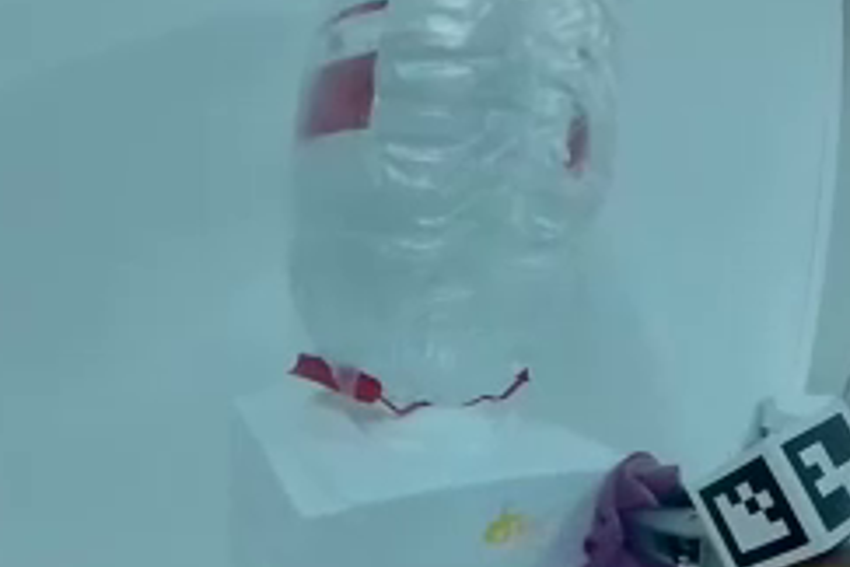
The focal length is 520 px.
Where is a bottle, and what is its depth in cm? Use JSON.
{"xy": [456, 113], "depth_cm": 35.4}
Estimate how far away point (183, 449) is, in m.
0.559
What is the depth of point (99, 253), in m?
0.486
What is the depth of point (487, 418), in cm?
46.5
